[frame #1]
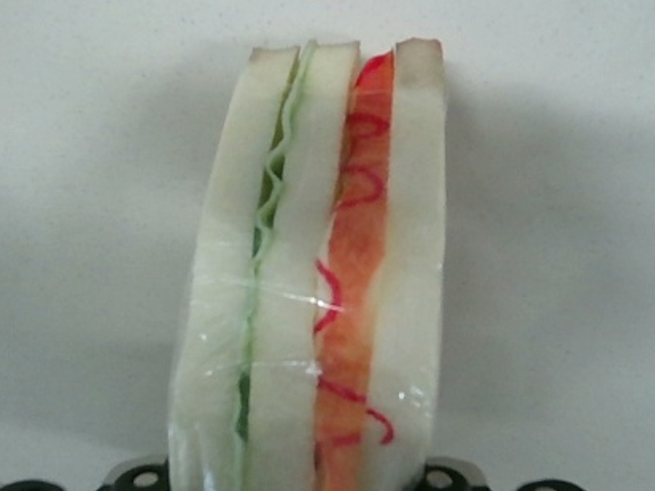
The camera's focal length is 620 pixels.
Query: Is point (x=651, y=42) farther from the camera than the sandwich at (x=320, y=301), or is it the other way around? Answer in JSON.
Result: {"estimate": "point (x=651, y=42)"}
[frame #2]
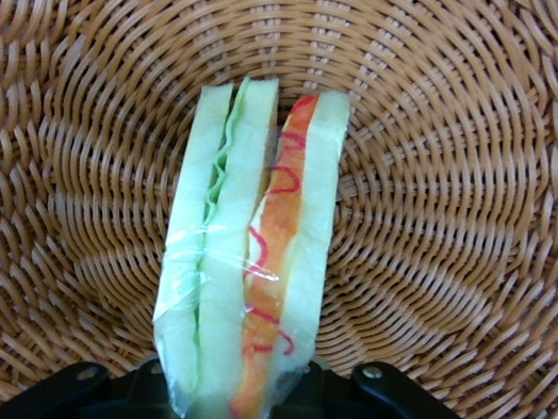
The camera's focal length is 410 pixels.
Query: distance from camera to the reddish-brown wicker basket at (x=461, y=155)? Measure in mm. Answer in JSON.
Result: {"estimate_mm": 171}
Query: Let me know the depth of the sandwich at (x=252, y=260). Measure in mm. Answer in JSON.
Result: {"estimate_mm": 104}
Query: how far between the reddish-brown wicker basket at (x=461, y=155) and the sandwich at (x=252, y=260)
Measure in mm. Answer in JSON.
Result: {"estimate_mm": 112}
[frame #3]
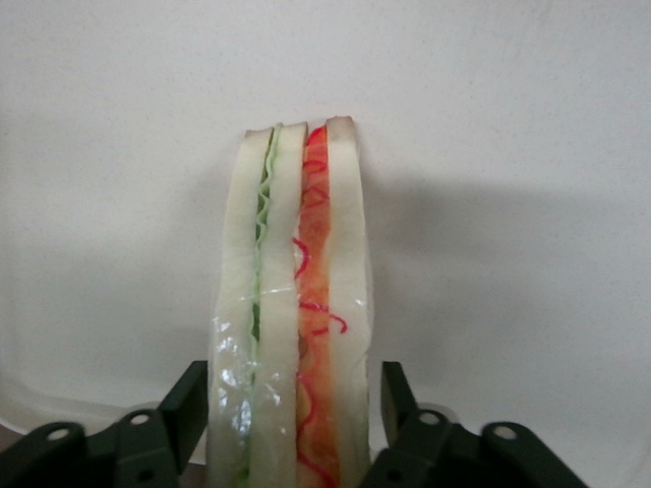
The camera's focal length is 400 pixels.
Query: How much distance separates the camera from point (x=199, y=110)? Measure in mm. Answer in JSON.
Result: {"estimate_mm": 166}
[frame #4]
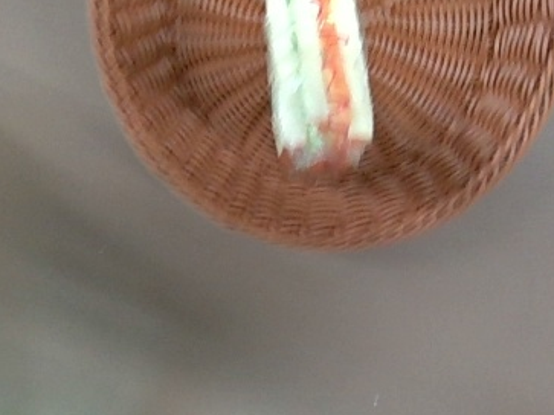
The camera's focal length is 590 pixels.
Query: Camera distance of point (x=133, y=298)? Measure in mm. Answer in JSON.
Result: {"estimate_mm": 517}
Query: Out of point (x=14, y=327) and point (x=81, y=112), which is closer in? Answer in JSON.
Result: {"estimate": "point (x=81, y=112)"}
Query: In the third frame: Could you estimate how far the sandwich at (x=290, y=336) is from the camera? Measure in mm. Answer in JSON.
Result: {"estimate_mm": 121}
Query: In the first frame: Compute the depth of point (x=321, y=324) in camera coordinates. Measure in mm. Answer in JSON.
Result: {"estimate_mm": 110}
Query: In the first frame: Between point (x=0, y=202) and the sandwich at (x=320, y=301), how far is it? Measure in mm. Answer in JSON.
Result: {"estimate_mm": 123}
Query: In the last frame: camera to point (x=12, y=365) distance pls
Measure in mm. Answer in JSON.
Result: {"estimate_mm": 564}
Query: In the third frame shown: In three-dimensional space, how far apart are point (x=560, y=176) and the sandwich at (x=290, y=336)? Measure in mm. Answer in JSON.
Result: {"estimate_mm": 137}
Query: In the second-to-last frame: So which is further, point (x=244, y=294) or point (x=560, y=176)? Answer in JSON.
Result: {"estimate": "point (x=560, y=176)"}
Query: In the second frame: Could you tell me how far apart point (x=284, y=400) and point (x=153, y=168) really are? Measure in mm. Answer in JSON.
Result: {"estimate_mm": 113}
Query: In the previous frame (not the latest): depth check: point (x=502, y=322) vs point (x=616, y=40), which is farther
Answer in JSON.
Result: {"estimate": "point (x=502, y=322)"}
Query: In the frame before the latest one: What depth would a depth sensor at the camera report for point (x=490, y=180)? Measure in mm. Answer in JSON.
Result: {"estimate_mm": 173}
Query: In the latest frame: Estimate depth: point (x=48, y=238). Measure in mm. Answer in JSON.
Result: {"estimate_mm": 509}
